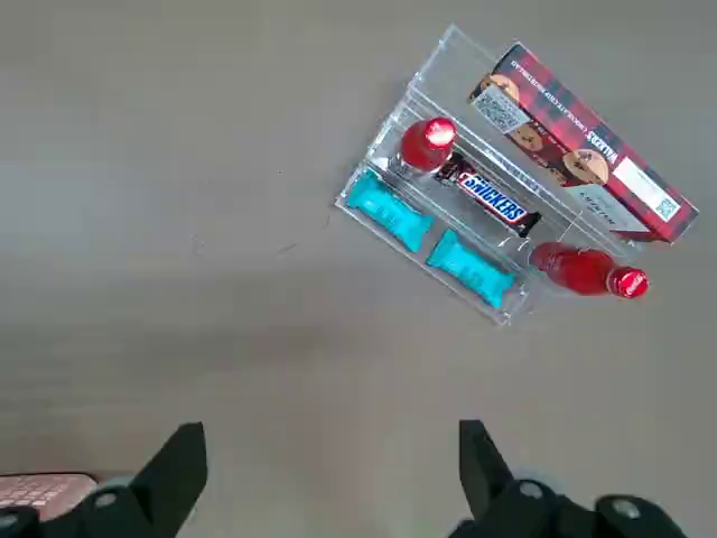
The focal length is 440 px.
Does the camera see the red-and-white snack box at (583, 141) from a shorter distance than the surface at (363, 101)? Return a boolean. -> True
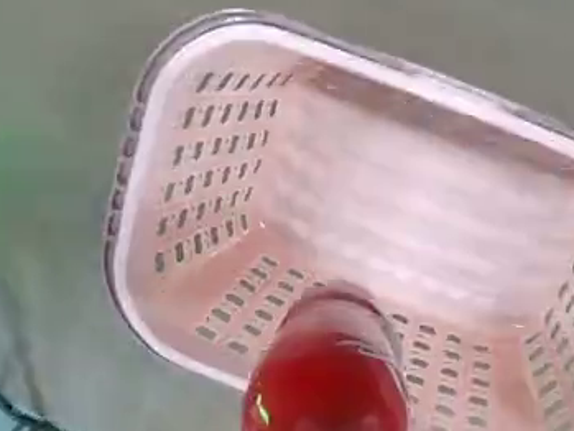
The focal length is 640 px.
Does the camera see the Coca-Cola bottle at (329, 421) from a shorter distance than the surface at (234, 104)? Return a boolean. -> True
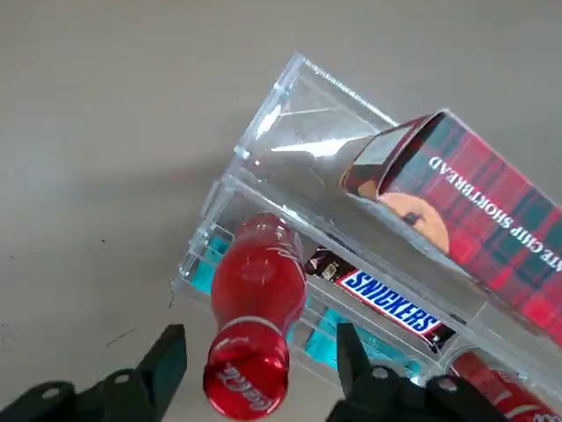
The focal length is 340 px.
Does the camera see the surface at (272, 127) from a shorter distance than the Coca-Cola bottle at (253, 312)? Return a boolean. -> False
